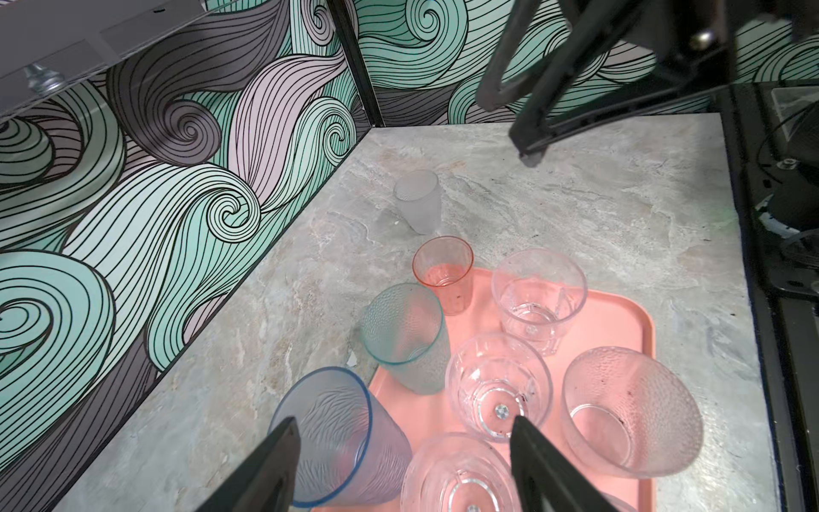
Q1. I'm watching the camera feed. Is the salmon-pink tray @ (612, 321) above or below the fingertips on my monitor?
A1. above

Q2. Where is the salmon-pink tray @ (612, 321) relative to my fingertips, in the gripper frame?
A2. 9.4 inches right / 4.6 inches down / 7.9 inches forward

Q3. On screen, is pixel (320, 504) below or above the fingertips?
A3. below

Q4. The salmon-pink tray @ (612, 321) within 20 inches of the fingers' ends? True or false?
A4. true

